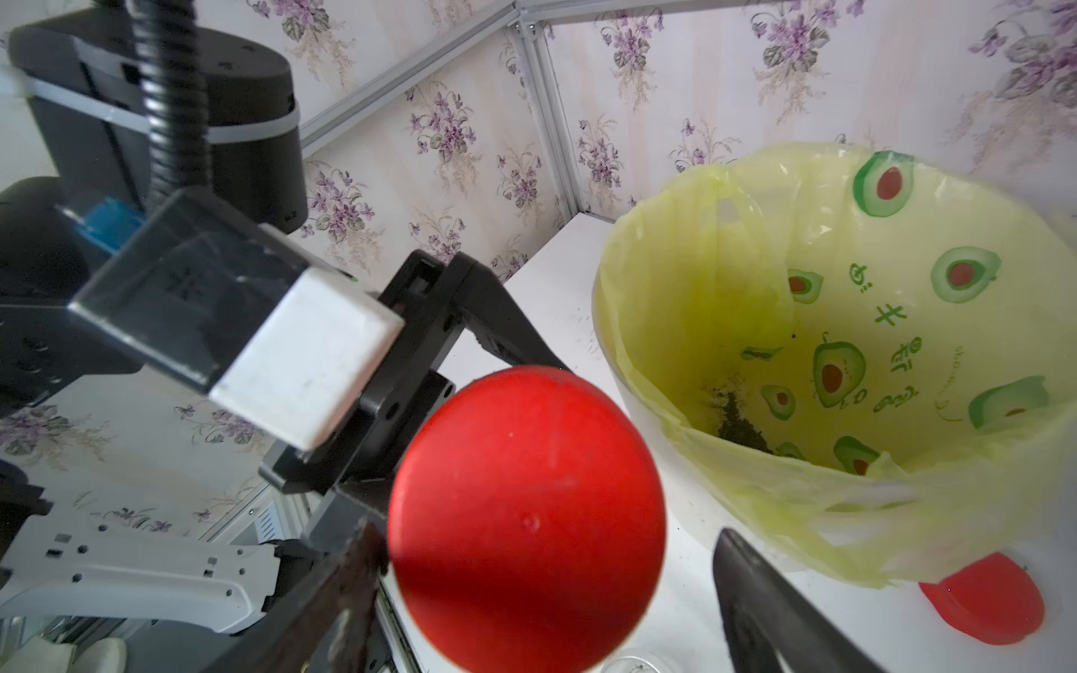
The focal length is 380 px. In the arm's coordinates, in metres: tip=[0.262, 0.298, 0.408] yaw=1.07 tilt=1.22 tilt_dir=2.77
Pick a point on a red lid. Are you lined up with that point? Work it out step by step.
Red lid: at (529, 510)
Spot straight below the gripper: (544, 550)
Gap right in the image ≈ 0.002 m
Gap up in the image ≈ 0.003 m
Image right, in the arm's axes = (cos(yaw), sin(yaw)) = (cos(1.07), sin(1.07)) = (0.480, 0.877)
Image up, in the arm's axes = (-sin(yaw), cos(yaw)) = (-0.877, 0.480)
Move = gap right · image right + gap up · image up = 0.002 · (0.480, 0.877) + 0.003 · (-0.877, 0.480) = (-0.002, 0.003) m
Goal = tip + move = (0.262, 0.298) + (-0.002, 0.003) = (0.260, 0.301) m
Distance to move = √((-0.002)² + 0.003²) = 0.004 m
Lined up (within 0.02 m)? 0.004 < 0.02, so yes
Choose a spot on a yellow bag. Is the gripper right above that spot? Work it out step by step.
Yellow bag: at (832, 284)
Spot straight below the gripper: (544, 550)
Gap right in the image ≈ 0.207 m
Gap up in the image ≈ 0.235 m
Image right, in the arm's axes = (cos(yaw), sin(yaw)) = (cos(1.07), sin(1.07)) = (0.480, 0.877)
Image up, in the arm's axes = (-sin(yaw), cos(yaw)) = (-0.877, 0.480)
Move = gap right · image right + gap up · image up = 0.207 · (0.480, 0.877) + 0.235 · (-0.877, 0.480) = (-0.107, 0.294) m
Goal = tip + move = (0.262, 0.298) + (-0.107, 0.294) = (0.155, 0.592) m
Distance to move = √((-0.107)² + 0.294²) = 0.313 m
Lined up (within 0.02 m)? 0.313 ≥ 0.02, so no
